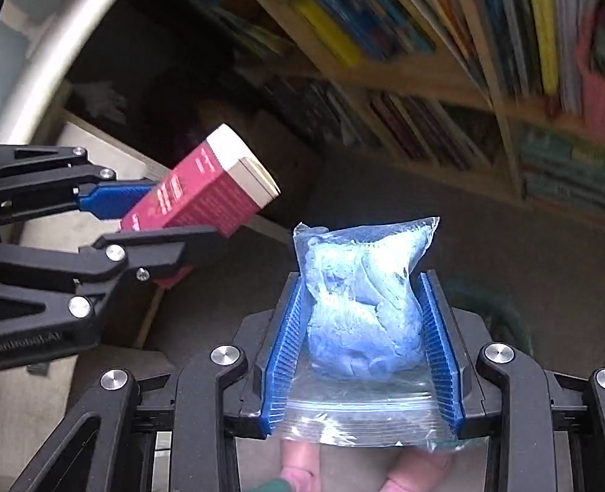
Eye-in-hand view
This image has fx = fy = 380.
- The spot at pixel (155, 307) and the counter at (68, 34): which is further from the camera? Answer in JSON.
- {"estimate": "spot at pixel (155, 307)"}
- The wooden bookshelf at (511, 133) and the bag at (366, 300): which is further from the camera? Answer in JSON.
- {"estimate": "wooden bookshelf"}
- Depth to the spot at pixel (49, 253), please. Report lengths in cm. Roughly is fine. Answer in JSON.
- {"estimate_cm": 11}
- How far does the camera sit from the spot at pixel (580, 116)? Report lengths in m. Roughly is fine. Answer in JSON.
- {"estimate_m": 0.33}
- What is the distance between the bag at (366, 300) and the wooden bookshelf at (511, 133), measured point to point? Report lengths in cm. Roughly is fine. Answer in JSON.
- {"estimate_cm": 48}
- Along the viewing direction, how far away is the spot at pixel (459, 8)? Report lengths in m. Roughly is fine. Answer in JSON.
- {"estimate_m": 0.30}
